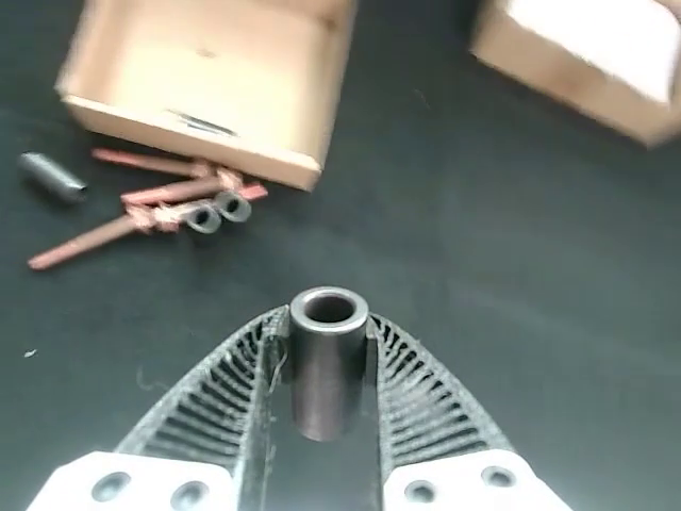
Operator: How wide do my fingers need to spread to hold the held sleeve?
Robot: roughly 1.9 centimeters
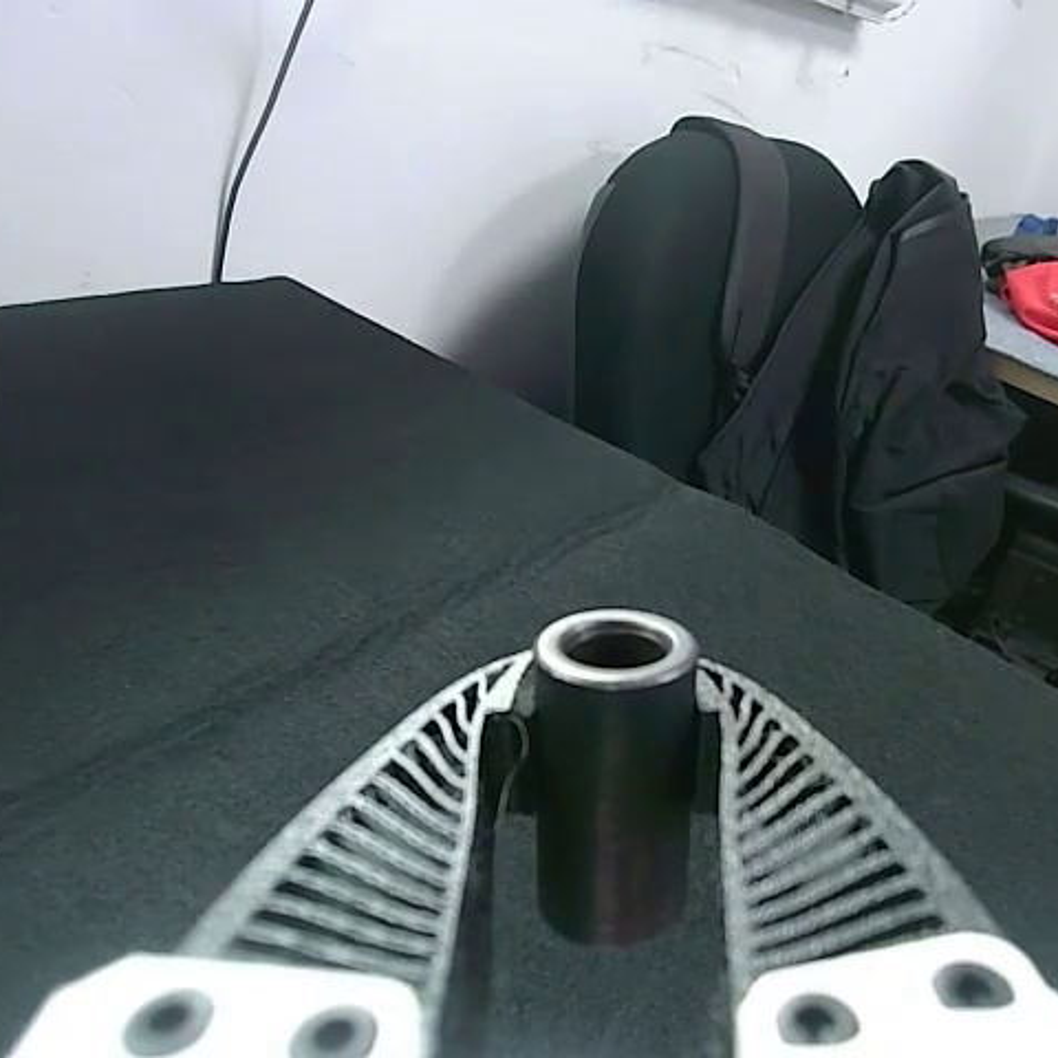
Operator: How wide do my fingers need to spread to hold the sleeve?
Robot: roughly 2.0 centimeters
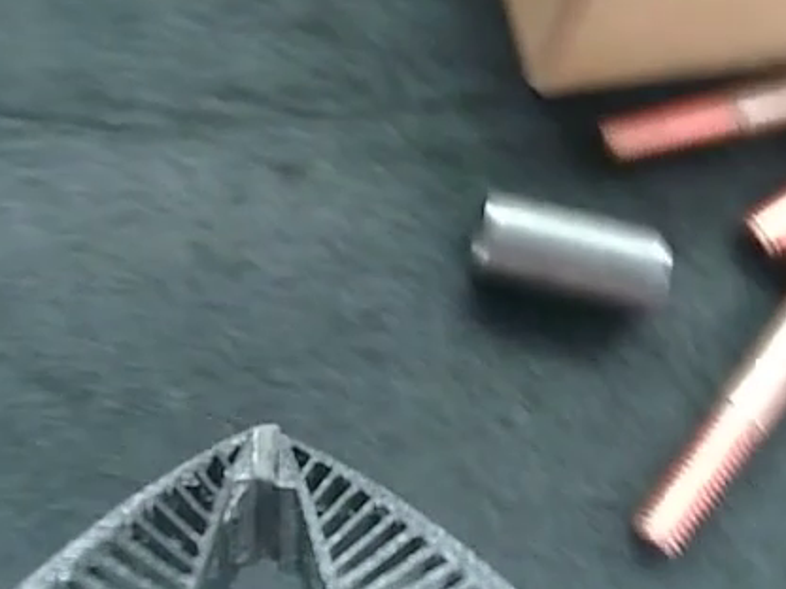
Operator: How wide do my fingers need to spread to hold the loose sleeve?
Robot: roughly 1.5 centimeters
